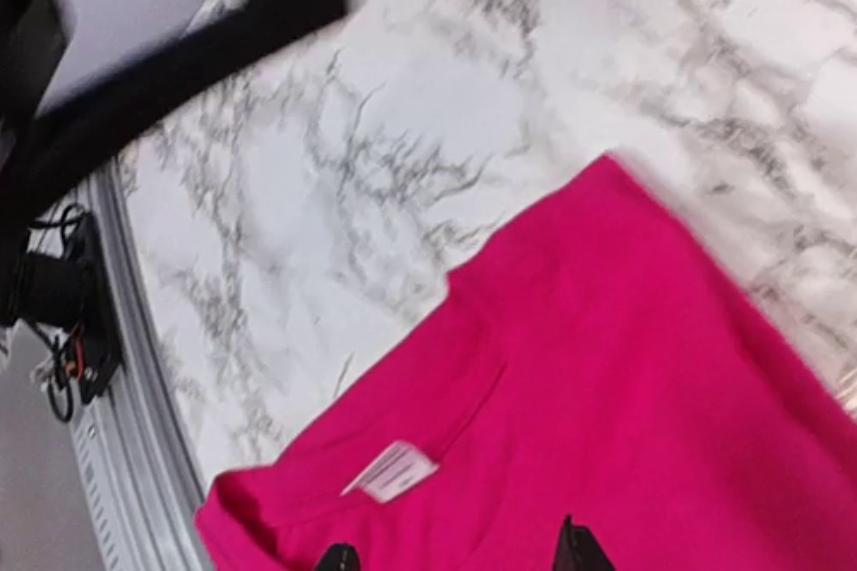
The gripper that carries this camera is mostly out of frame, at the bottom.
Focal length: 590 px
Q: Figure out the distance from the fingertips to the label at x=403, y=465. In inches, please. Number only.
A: 5.3
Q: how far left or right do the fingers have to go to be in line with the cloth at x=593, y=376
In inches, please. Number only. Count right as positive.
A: 2.1
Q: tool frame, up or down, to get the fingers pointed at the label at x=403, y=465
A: down
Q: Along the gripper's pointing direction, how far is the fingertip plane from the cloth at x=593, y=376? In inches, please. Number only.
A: 3.8
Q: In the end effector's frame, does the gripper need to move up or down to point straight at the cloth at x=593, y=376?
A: down
